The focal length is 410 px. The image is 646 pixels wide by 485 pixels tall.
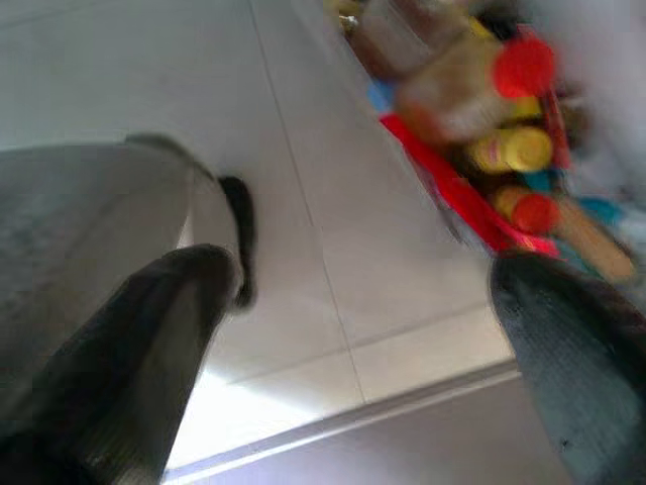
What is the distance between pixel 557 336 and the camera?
74 mm

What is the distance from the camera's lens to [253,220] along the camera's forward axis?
63.0 cm

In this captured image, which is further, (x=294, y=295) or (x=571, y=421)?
(x=294, y=295)

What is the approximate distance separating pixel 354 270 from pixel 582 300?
23.00 inches

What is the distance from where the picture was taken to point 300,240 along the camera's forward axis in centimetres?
64.0

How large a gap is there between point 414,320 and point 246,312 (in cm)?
27.4

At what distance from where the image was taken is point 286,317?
0.65 meters

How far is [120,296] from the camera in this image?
69mm

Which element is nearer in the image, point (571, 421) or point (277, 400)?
point (571, 421)

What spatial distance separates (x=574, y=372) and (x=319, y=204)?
57.2 cm

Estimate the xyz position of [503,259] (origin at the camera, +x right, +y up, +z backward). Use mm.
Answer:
(43, -5, -97)

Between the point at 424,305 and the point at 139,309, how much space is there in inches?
25.32

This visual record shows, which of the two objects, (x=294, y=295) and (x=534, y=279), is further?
(x=294, y=295)

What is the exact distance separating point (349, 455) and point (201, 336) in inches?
25.79

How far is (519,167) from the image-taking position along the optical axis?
334 mm

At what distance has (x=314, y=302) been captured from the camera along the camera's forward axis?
2.146ft

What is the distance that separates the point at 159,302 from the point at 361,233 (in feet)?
1.92

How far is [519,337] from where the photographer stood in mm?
88

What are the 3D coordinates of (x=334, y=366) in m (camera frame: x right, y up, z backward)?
(0.016, -0.214, -0.671)

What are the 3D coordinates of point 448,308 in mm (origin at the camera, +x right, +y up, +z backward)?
(206, -119, -674)

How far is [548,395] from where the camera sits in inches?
3.02
